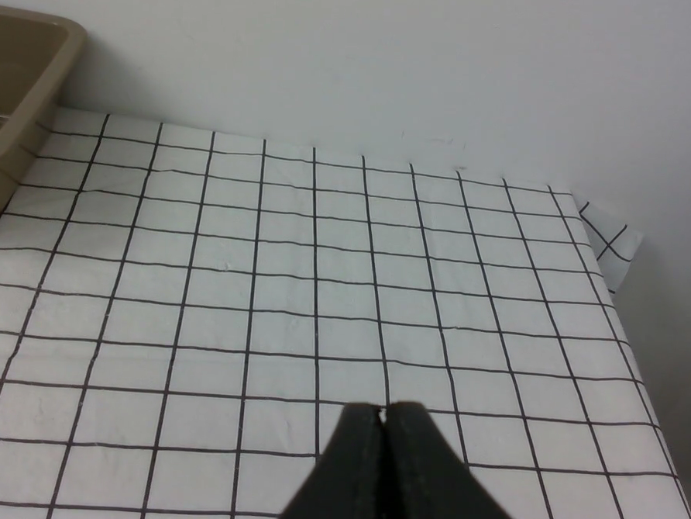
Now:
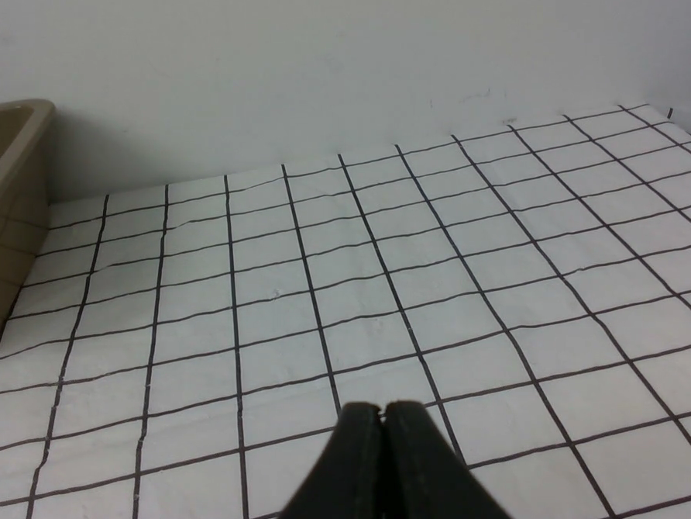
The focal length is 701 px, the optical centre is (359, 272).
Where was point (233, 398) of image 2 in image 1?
[169, 348]
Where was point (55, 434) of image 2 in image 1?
[27, 332]
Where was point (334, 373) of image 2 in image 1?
[250, 352]
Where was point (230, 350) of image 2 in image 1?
[177, 305]
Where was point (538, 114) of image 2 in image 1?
[484, 171]
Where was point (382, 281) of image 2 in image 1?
[310, 285]
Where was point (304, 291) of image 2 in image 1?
[248, 272]
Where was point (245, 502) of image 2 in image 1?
[158, 433]
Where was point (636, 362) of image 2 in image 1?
[461, 415]
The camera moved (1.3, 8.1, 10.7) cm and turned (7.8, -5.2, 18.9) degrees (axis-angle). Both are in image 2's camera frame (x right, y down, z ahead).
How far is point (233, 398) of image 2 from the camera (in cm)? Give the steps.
In image 1: (169, 348)
Lens distortion: small
Corrected for the turn = (169, 348) rotated by (-7.8, 5.2, -18.9) degrees = (281, 491)
Shift in y = 491 - 398 = 93 px
Pixels from centre = 491 - 272 = 219 px
Depth = (focal length · move down - pixels from centre · move ahead) / shift = (701 · 8.1 - 219 · 10.7) / 93 = (5678.1 - 2343.3) / 93 = 3334.8 / 93 = 35.9 cm
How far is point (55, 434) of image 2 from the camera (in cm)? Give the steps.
In image 1: (27, 332)
Lens distortion: small
Corrected for the turn = (27, 332) rotated by (-7.8, 5.2, -18.9) degrees = (144, 519)
Shift in x = 144 - 55 = 89 px
Pixels from centre = 144 - 359 = -215 px
Depth = (focal length · move right - pixels from centre · move ahead) / shift = (701 · 1.3 - (-215) · 10.7) / 89 = (911.3 - (-2300.5)) / 89 = 3211.8 / 89 = 36.1 cm
